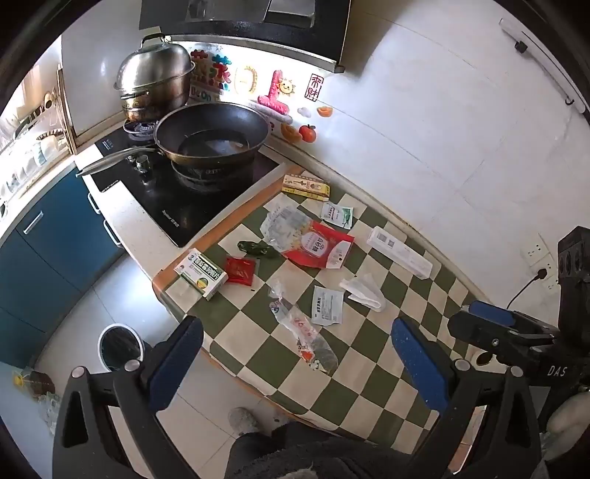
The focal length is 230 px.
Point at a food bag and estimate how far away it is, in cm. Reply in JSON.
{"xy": [310, 243], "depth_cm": 53.4}
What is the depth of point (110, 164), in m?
0.35
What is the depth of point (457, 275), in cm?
58.5
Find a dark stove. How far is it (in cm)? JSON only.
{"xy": [181, 210], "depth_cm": 50.0}
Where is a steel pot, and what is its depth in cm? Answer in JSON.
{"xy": [152, 82], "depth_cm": 44.5}
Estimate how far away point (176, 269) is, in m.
0.41
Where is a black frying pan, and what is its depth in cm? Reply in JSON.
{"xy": [201, 135], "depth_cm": 56.5}
